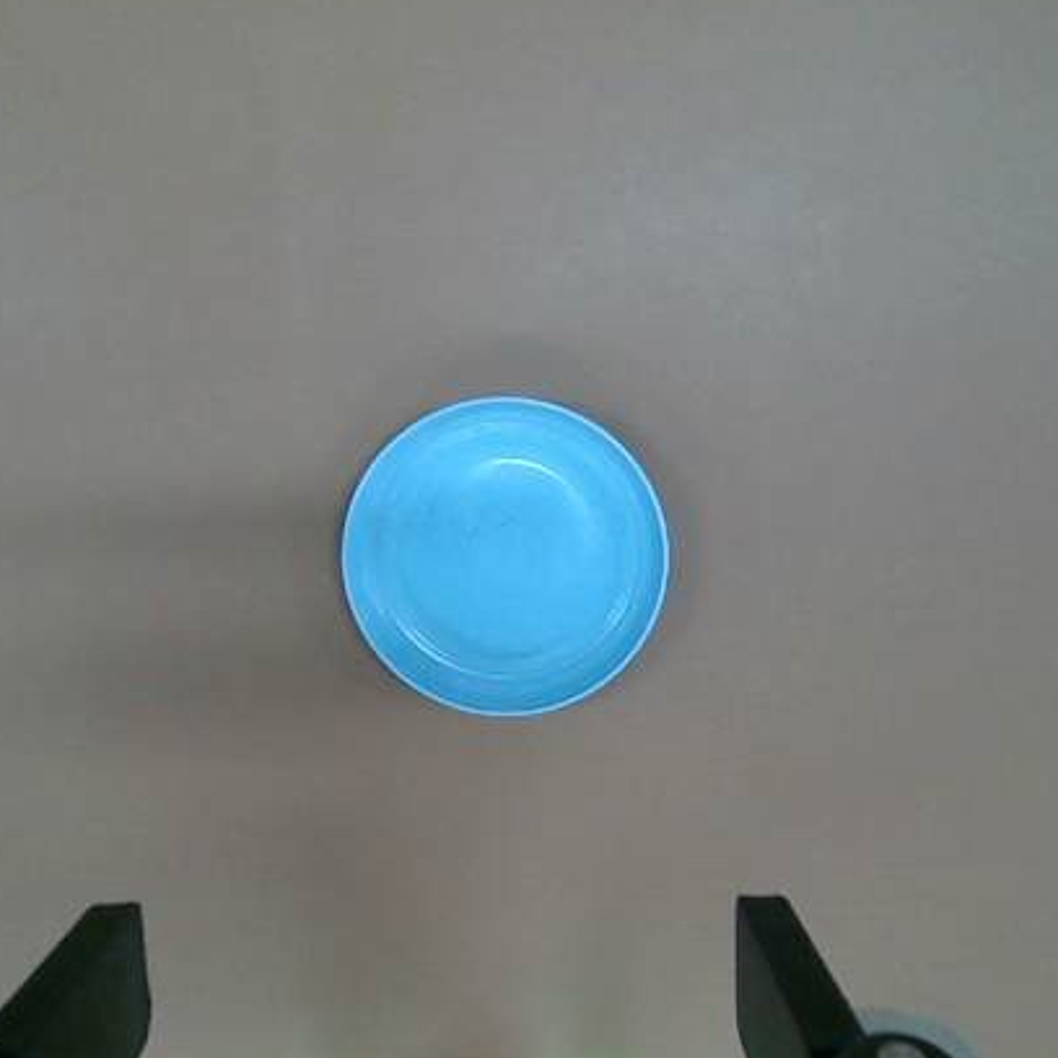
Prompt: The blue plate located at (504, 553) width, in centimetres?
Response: 20 cm

